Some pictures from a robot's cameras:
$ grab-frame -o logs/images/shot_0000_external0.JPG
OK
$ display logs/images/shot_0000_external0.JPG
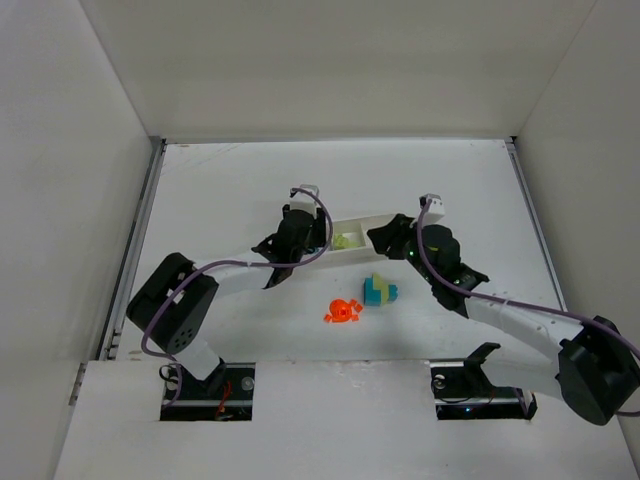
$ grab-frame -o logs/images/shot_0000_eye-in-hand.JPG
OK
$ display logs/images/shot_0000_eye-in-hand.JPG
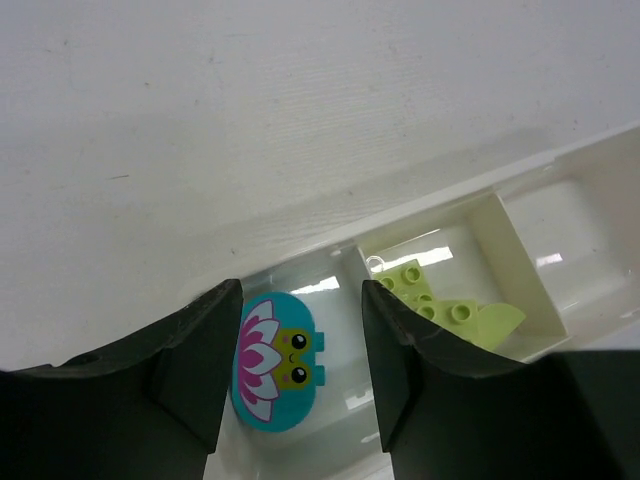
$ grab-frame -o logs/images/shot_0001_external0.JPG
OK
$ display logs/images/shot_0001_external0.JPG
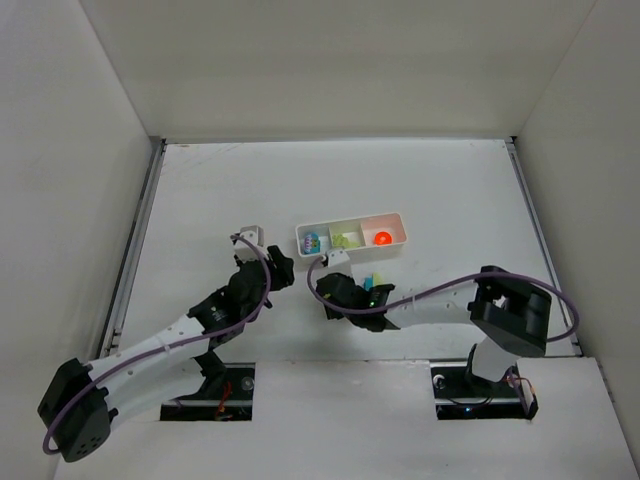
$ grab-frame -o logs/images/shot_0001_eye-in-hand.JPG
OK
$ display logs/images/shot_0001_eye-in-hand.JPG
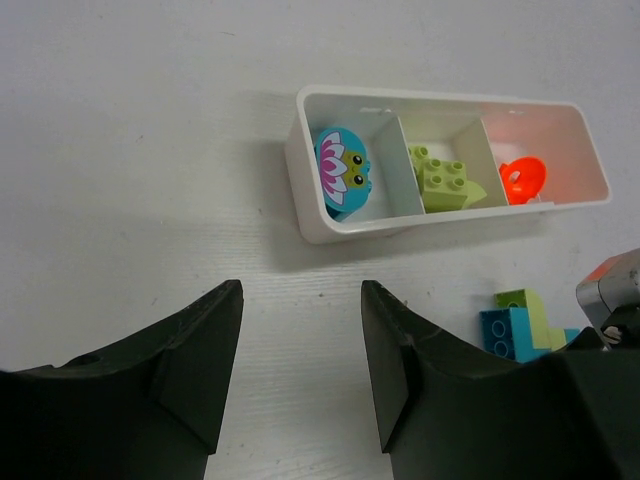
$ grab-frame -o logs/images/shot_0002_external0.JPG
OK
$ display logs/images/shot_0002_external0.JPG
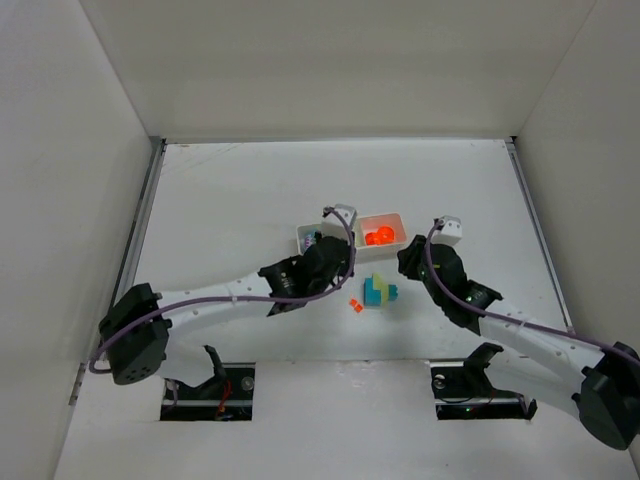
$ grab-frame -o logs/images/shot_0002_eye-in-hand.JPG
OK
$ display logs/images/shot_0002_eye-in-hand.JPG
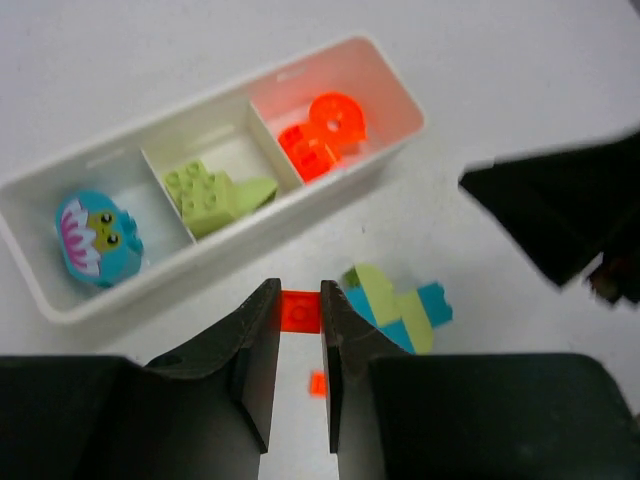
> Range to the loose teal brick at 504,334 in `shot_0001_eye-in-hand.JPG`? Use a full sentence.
Looking through the camera, the loose teal brick at 504,334 in `shot_0001_eye-in-hand.JPG` is about 30.4 centimeters away.
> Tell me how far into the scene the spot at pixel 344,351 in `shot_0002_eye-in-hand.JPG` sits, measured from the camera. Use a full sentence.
The image puts the spot at pixel 344,351 in `shot_0002_eye-in-hand.JPG` at a depth of 8.1 centimeters.
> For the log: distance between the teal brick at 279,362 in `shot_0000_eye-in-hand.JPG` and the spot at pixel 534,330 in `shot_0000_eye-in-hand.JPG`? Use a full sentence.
The actual distance between the teal brick at 279,362 in `shot_0000_eye-in-hand.JPG` and the spot at pixel 534,330 in `shot_0000_eye-in-hand.JPG` is close to 14.3 centimeters.
